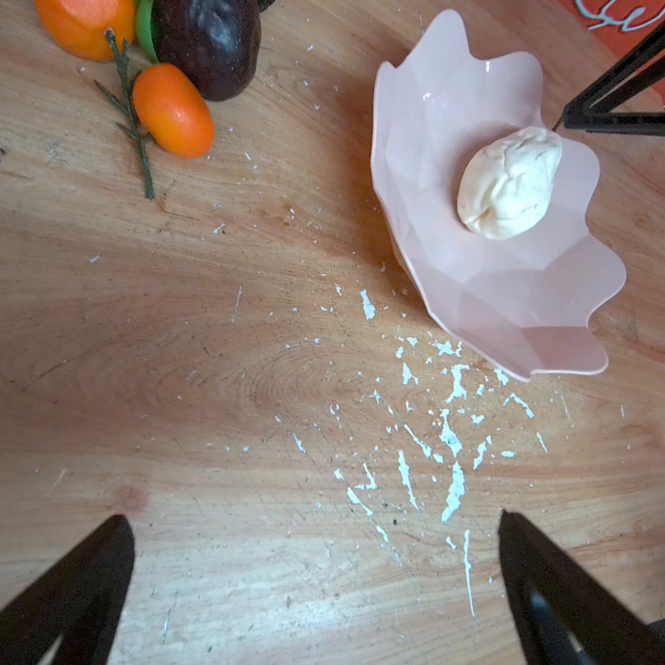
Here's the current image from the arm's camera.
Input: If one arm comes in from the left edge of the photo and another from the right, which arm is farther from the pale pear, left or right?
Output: Left.
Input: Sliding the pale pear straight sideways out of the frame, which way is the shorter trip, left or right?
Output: Right.
